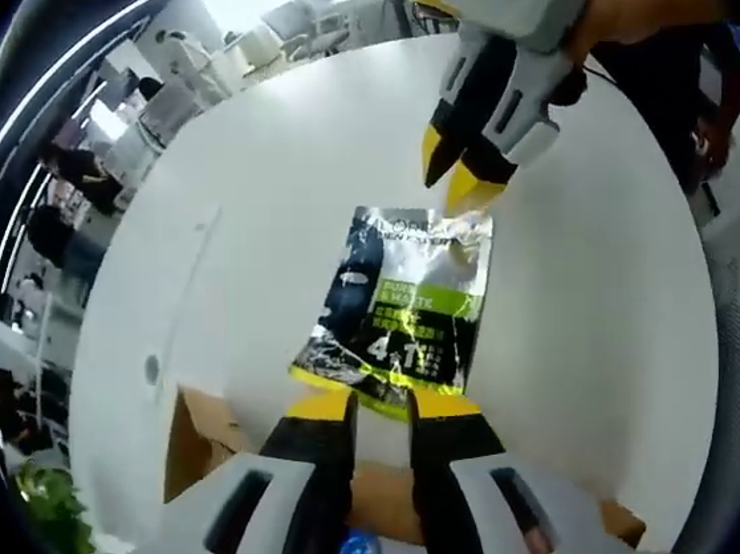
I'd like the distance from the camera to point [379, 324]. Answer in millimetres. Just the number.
201
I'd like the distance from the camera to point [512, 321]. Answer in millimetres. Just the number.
170
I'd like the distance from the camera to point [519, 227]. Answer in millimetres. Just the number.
194
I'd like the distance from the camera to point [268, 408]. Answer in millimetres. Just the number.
203
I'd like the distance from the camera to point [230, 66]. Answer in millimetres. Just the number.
2607
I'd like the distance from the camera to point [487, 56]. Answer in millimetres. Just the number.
114
